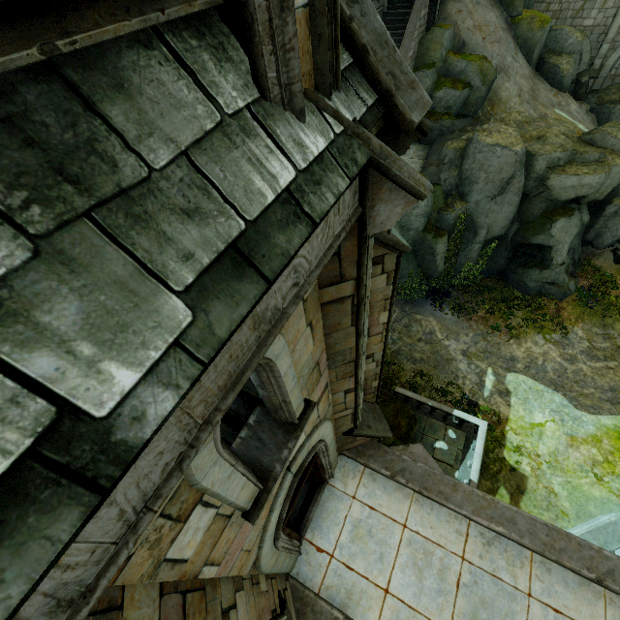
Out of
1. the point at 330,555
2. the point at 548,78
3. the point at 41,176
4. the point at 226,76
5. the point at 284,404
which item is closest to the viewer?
the point at 41,176

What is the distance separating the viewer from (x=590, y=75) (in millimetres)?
20953

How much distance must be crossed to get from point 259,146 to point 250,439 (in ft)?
11.0

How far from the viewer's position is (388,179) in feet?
8.50

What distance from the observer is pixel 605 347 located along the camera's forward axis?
54.1 feet

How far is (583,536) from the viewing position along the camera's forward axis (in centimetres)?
1053

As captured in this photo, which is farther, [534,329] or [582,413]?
[534,329]

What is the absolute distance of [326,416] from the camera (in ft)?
18.7

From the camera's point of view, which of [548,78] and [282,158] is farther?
[548,78]

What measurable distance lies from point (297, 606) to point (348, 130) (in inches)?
341

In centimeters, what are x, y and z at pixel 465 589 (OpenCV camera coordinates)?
(330, 593, 657)

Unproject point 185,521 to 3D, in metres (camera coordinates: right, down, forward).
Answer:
(-0.95, 1.61, 2.36)

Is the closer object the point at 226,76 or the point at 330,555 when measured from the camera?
the point at 226,76

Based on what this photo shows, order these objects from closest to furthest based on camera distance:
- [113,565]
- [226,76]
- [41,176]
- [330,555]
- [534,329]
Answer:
1. [41,176]
2. [113,565]
3. [226,76]
4. [330,555]
5. [534,329]

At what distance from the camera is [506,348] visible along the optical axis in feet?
55.1

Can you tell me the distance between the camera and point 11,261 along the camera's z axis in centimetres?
95

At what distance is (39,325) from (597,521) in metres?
17.3

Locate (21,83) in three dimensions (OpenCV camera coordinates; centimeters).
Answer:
(-97, -76, 104)

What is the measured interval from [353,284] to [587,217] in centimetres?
2024

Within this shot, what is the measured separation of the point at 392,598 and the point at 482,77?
23.5 metres

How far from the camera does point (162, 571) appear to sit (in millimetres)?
2279

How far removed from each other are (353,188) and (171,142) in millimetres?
1527

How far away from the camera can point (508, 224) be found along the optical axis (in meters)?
16.8
